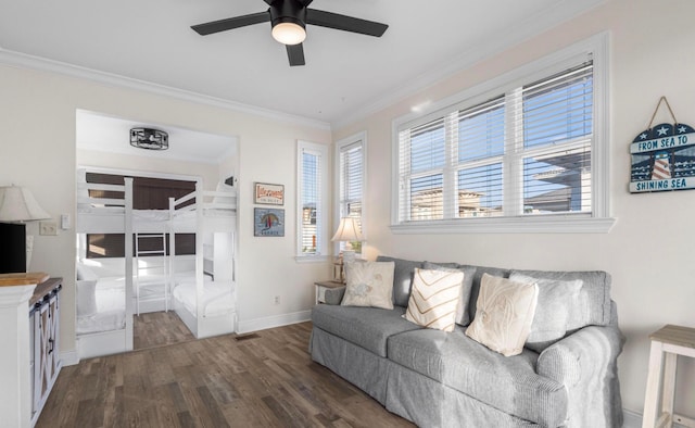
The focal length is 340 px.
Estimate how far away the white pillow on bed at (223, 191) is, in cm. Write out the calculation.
Opposite edges: (223, 180), (223, 204)
Physical size ≈ 30.2 cm
Apparent size = 204 − 180 = 24 px
Distance = focal length × physical size / apparent size = 340 × 30.2 / 24 = 427.8 cm
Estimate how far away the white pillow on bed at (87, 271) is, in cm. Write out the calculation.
Opposite edges: (77, 276), (98, 276)
Physical size ≈ 22.7 cm
Apparent size = 98 − 77 = 21 px
Distance = focal length × physical size / apparent size = 340 × 22.7 / 21 = 367.5 cm
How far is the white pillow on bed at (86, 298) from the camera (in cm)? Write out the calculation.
Opposite edges: (86, 280), (86, 315)
Physical size ≈ 35.3 cm
Apparent size = 315 − 280 = 35 px
Distance = focal length × physical size / apparent size = 340 × 35.3 / 35 = 342.9 cm
